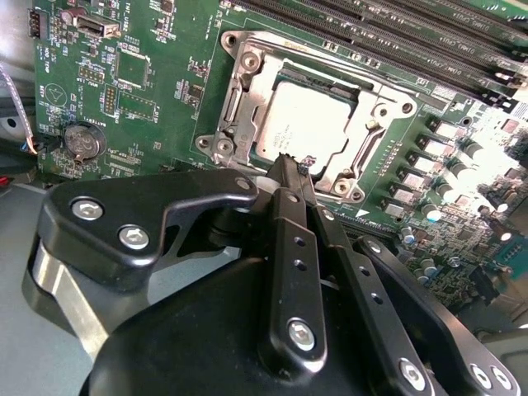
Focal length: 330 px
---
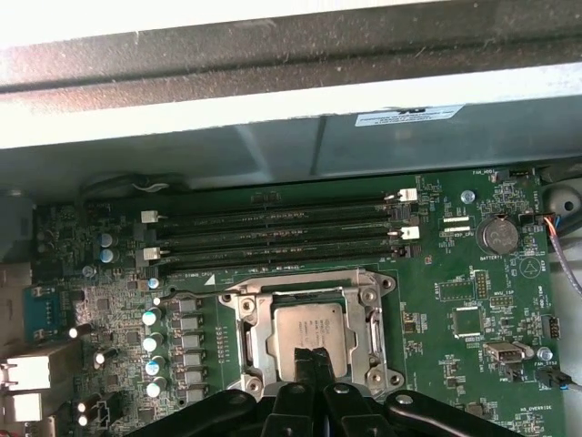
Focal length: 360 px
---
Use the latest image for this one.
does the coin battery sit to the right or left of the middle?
right

